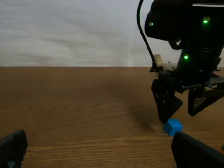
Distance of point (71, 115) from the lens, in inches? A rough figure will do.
14
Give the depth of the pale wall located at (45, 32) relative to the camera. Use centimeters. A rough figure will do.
54
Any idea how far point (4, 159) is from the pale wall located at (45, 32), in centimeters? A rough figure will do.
55
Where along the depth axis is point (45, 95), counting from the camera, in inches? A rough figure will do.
17
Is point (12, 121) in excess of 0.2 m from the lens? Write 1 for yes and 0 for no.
1
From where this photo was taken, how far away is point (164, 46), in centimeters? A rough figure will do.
68
